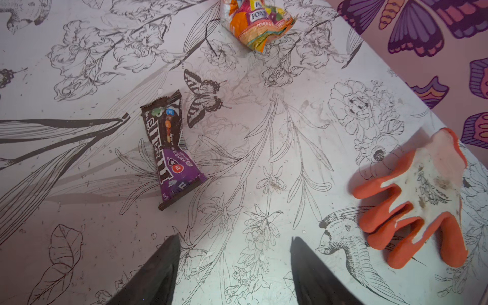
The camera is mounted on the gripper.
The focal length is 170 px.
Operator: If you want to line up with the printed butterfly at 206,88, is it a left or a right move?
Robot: Compared with the jaws, the printed butterfly at 206,88 is off to the left.
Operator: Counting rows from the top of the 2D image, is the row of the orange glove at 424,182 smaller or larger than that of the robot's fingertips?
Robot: The row number is smaller for the orange glove at 424,182.
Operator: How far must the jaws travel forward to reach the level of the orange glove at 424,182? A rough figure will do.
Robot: The gripper's remaining advance to be level with the orange glove at 424,182 is 0.13 meters.
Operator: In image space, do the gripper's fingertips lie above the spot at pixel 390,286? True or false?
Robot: True.
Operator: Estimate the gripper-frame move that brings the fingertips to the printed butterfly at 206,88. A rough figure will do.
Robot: The TCP reaches the printed butterfly at 206,88 after a tool-frame translation of 0.04 meters left, 0.05 meters up and 0.20 meters forward.
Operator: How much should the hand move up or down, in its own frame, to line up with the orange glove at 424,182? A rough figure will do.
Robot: The up/down offset of the orange glove at 424,182 from the tool axis, in the gripper frame, is 0.06 meters down.
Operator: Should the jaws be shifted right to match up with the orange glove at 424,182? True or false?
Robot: True
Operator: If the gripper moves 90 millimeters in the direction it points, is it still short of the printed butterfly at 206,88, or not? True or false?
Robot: True
